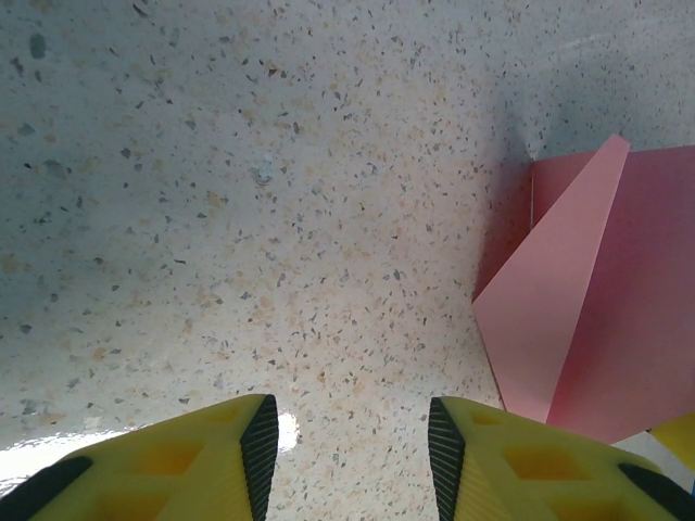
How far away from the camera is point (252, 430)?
0.07 m

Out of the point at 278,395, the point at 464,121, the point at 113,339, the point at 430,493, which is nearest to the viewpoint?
the point at 113,339

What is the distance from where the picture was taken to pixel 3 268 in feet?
0.33

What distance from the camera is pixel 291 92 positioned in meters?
0.14

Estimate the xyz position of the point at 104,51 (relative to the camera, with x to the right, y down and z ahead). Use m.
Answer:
(-0.063, -0.054, 0.108)

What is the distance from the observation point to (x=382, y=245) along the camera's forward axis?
0.17 metres

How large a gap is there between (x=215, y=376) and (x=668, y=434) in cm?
21.1

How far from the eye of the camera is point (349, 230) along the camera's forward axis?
0.16 meters

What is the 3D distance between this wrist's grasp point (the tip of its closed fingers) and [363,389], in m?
0.09

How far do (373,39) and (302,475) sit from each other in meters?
0.17

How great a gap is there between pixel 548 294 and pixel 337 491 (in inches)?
5.00

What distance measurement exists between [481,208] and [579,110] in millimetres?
107

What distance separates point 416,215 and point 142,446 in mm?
140

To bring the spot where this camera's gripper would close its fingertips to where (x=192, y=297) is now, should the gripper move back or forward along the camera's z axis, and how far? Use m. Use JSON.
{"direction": "forward", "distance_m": 0.037}

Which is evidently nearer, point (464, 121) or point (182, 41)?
point (182, 41)

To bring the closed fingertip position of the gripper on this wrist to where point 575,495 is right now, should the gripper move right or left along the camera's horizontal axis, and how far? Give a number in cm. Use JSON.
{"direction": "right", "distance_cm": 2.9}

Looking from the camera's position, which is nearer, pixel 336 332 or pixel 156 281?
pixel 156 281

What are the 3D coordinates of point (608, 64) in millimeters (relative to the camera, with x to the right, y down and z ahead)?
(166, -124, 265)

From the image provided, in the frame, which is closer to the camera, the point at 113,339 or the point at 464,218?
the point at 113,339

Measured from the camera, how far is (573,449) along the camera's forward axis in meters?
0.07

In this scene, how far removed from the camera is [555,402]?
21.6cm

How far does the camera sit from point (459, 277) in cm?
20.4

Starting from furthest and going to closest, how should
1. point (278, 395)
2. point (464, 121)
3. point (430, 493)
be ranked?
1. point (430, 493)
2. point (464, 121)
3. point (278, 395)

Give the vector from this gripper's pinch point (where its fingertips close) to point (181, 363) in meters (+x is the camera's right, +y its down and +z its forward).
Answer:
(-0.052, -0.002, 0.037)

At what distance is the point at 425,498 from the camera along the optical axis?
0.21 m

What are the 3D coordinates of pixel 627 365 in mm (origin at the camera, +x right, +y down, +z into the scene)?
(129, 49, 193)

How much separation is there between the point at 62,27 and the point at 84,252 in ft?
0.18
